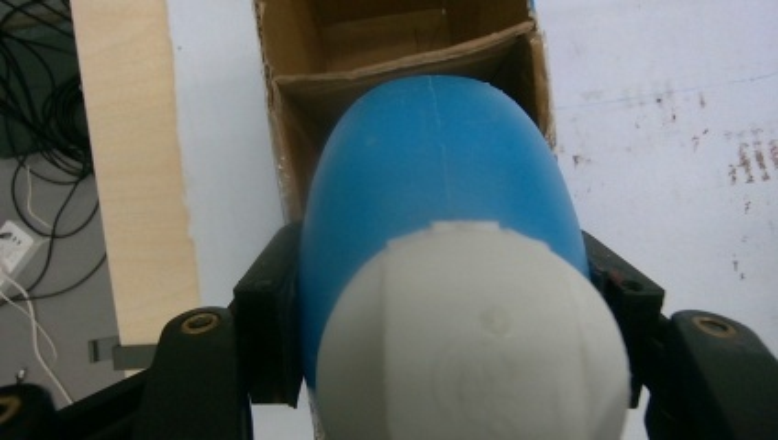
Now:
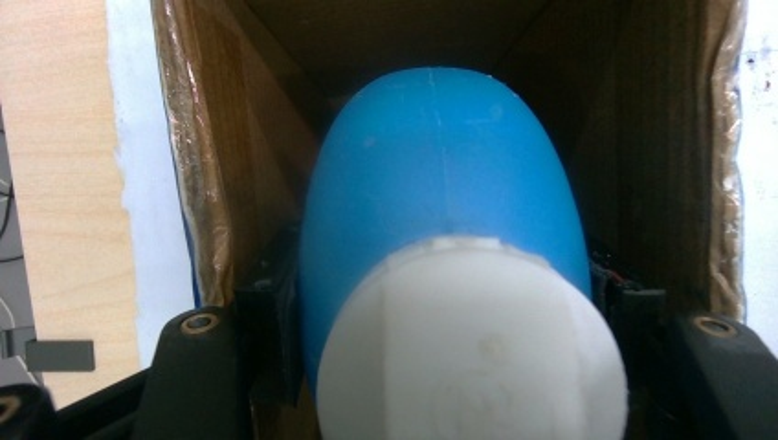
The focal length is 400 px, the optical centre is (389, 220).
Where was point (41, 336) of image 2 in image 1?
[124, 342]
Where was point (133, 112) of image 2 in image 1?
[195, 165]
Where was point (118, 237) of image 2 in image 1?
[183, 260]
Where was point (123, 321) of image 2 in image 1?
hidden
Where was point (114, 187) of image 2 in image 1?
[180, 222]
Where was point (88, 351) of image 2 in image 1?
hidden
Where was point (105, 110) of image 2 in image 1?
[172, 164]
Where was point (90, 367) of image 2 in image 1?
hidden
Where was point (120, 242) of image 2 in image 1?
[184, 264]
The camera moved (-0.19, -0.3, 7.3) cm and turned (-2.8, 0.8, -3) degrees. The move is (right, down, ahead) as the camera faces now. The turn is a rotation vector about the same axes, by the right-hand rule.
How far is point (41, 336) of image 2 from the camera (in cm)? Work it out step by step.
In image 1: (124, 342)
Lens distortion: small
With the camera's turn undone = (124, 342) rotated by (2.8, -0.8, 3) degrees = (114, 308)
Parallax in x = 114 - 41 = 73 px
Pixels from centre = 114 - 389 = -275 px
Depth = (focal length * move right - pixels from centre * move ahead) / parallax = (400 * (-0.19) - (-275) * 7.3) / 73 = (-76 - (-2007.5)) / 73 = 1931.5 / 73 = 26.5 cm
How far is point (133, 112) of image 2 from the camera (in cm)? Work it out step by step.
In image 1: (195, 165)
Lens distortion: small
With the camera's turn undone = (195, 165) rotated by (2.8, -0.8, 3) degrees = (190, 134)
Parallax in x = 190 - 133 = 57 px
Pixels from centre = 190 - 389 = -199 px
Depth = (focal length * move right - pixels from centre * move ahead) / parallax = (400 * (-0.19) - (-199) * 7.3) / 57 = (-76 - (-1452.7)) / 57 = 1376.7 / 57 = 24.2 cm
